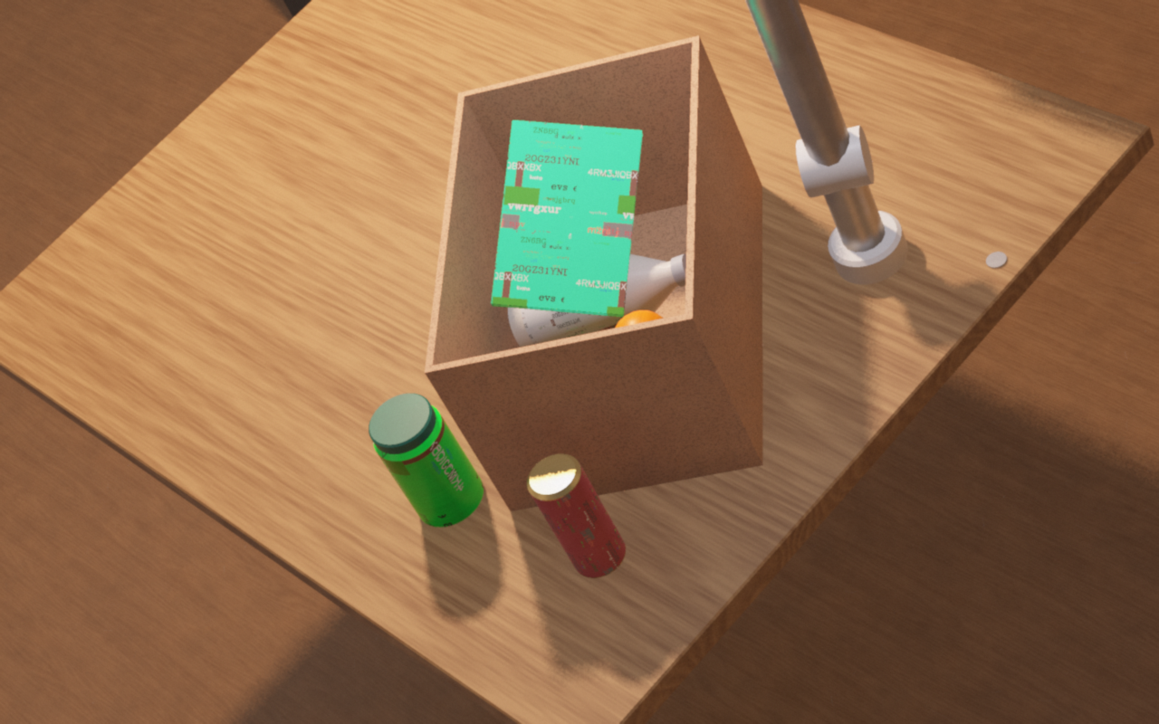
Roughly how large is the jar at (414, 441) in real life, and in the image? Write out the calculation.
Actual span ≈ 14.5 cm
Opposite edges: (386, 400), (465, 518)
Span in the image = √((465 − 386)² + (518 − 400)²) = 142 px
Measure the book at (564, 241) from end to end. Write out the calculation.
Actual span ≈ 18.9 cm
Opposite edges: (557, 310), (576, 125)
Span in the image = √((576 − 557)² + (310 − 125)²) = 186 px
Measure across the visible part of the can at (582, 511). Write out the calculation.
Actual span ≈ 5.2 cm
Opposite edges: (552, 530), (600, 501)
Span in the image = √((600 − 552)² + (530 − 501)²) = 56 px
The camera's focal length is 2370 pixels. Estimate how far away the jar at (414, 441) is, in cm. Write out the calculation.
Distance = focal length × actual span / span in the image = 2370 × 14.5 / 142 = 242.0 cm
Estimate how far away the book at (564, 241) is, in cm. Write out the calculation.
Distance = focal length × actual span / span in the image = 2370 × 18.9 / 186 = 240.8 cm
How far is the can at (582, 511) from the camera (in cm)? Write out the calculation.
Distance = focal length × actual span / span in the image = 2370 × 5.2 / 56 = 220.1 cm
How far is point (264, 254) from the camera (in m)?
2.736
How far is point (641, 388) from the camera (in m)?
2.198
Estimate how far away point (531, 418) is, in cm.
223.9
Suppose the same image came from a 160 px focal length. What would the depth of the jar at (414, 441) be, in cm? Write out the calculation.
Distance = focal length × actual span / span in the image = 160 × 14.5 / 142 = 16.3 cm
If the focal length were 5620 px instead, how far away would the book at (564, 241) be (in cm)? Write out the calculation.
Distance = focal length × actual span / span in the image = 5620 × 18.9 / 186 = 571.1 cm
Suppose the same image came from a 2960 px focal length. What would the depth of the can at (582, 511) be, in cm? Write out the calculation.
Distance = focal length × actual span / span in the image = 2960 × 5.2 / 56 = 274.9 cm
